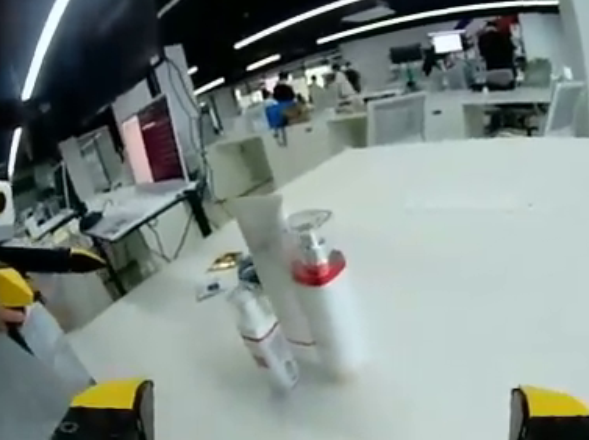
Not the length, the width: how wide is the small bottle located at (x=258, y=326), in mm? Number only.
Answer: 34
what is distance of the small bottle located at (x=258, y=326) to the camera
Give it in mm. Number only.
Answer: 266
